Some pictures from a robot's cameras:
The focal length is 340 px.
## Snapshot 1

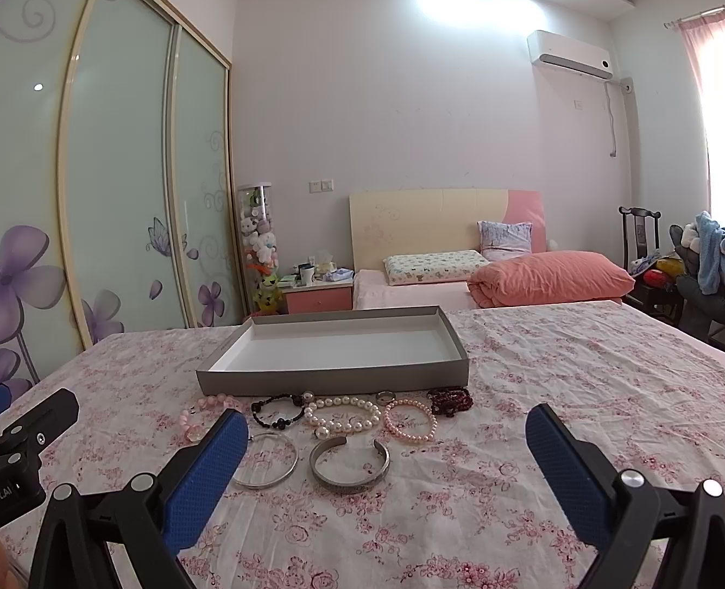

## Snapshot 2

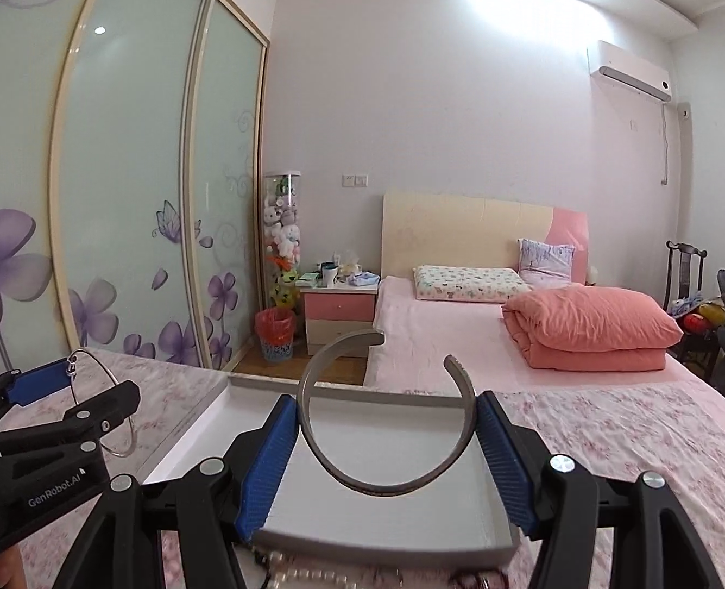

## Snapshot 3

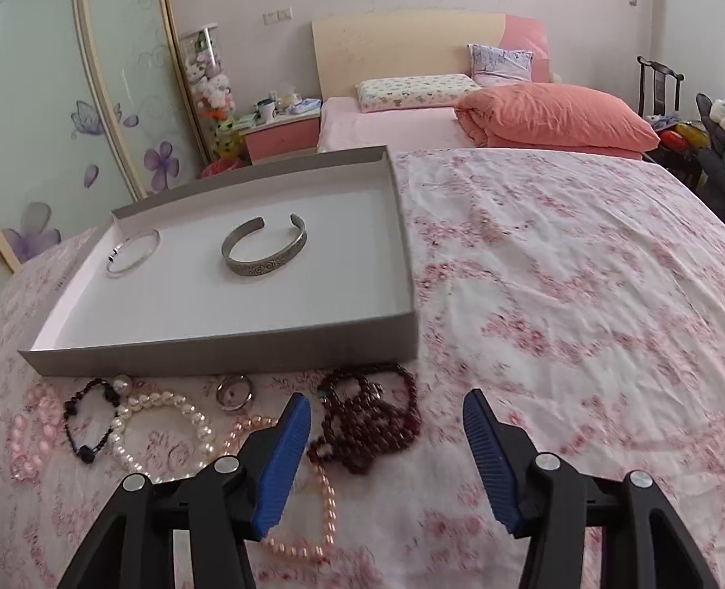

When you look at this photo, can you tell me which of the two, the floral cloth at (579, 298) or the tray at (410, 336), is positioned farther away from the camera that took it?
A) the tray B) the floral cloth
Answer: B
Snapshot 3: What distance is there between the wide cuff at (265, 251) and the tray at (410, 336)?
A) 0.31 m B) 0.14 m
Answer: B
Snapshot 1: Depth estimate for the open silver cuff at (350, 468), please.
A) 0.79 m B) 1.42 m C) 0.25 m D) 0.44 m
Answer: C
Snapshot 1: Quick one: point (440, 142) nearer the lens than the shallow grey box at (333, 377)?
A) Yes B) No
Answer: B
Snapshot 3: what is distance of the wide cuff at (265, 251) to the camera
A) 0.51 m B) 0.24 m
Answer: B
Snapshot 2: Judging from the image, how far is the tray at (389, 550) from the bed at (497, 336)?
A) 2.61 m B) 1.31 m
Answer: B
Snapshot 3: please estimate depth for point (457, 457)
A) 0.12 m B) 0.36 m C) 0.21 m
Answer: A
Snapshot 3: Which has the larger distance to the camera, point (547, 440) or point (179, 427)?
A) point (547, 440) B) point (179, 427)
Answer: B
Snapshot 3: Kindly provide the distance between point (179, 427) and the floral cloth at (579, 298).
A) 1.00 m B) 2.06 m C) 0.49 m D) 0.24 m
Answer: D
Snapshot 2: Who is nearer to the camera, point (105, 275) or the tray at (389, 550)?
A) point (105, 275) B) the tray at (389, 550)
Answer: B
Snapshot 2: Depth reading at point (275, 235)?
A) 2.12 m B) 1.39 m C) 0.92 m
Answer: A
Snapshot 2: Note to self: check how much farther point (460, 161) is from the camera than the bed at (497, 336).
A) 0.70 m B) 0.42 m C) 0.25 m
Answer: A
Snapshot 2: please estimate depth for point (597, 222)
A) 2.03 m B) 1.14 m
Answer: A
